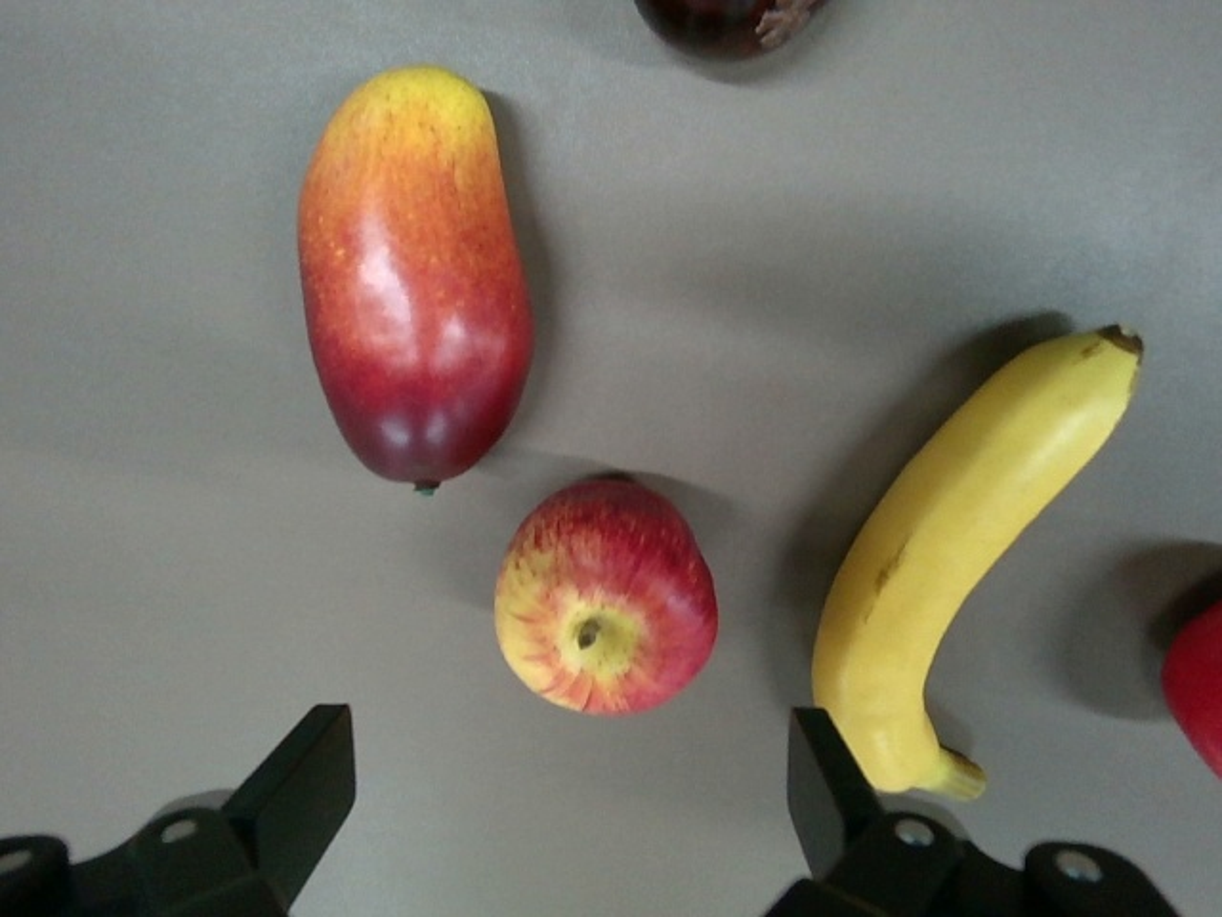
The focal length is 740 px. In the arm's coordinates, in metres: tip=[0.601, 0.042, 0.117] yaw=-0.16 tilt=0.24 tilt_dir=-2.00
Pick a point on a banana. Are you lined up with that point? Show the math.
Banana: at (1033, 425)
Spot straight below the gripper: (595, 608)
Gap right in the image ≈ 0.132 m
Gap up in the image ≈ 0.051 m
Image right, in the arm's axes = (cos(yaw), sin(yaw)) = (cos(-0.16), sin(-0.16)) = (0.987, -0.159)
Image up, in the arm's axes = (-sin(yaw), cos(yaw)) = (0.159, 0.987)
Move = gap right · image right + gap up · image up = 0.132 · (0.987, -0.159) + 0.051 · (0.159, 0.987) = (0.138, 0.029) m
Target = tip + move = (0.601, 0.042) + (0.138, 0.029) = (0.739, 0.071) m
Length of the move = √(0.138² + 0.029²) = 0.141 m
Lined up (within 0.02 m)? 0.141 ≥ 0.02, so no
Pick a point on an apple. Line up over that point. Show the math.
Apple: at (604, 583)
Spot straight below the gripper: (595, 608)
Gap right in the image ≈ 0.003 m
Gap up in the image ≈ 0.009 m
Image right, in the arm's axes = (cos(yaw), sin(yaw)) = (cos(-0.16), sin(-0.16)) = (0.987, -0.159)
Image up, in the arm's axes = (-sin(yaw), cos(yaw)) = (0.159, 0.987)
Move = gap right · image right + gap up · image up = 0.003 · (0.987, -0.159) + 0.009 · (0.159, 0.987) = (0.004, 0.008) m
Target = tip + move = (0.601, 0.042) + (0.004, 0.008) = (0.605, 0.050) m
Length of the move = √(0.004² + 0.008²) = 0.009 m
Lined up before the move (within 0.02 m)? 0.009 < 0.02, so yes
